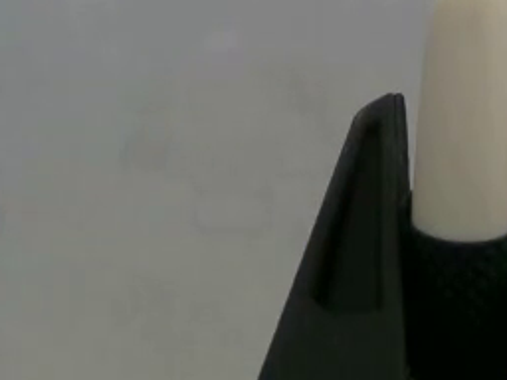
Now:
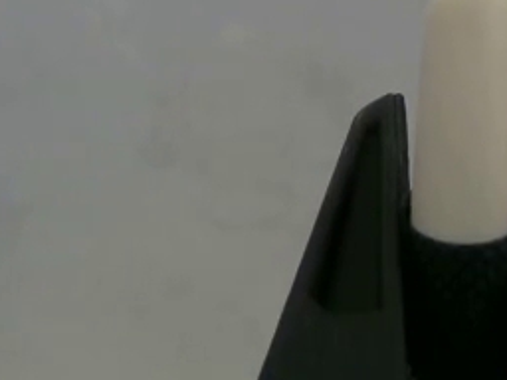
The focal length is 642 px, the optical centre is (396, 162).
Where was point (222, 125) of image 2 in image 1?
[207, 134]
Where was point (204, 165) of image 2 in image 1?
[188, 172]
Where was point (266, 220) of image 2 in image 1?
[247, 228]
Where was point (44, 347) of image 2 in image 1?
[21, 349]
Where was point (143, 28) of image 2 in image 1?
[132, 37]
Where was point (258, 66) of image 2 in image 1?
[244, 77]
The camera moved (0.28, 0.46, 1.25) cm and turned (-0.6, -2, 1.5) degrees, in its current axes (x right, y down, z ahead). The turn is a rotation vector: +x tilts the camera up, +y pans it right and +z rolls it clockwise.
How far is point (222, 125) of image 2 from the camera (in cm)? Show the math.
Match in image 1: (207, 134)
Lens distortion: small
Corrected for the turn = (207, 134) rotated by (0.6, 2, -1.5) degrees = (230, 132)
Shift in x = 230 - 222 = 8 px, too small to triangulate
Depth ~ 48.1 cm
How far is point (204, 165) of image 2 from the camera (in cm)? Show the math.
Match in image 1: (188, 172)
Lens distortion: small
Corrected for the turn = (188, 172) rotated by (0.6, 2, -1.5) degrees = (213, 170)
Shift in x = 213 - 204 = 9 px, too small to triangulate
Depth ~ 48.9 cm
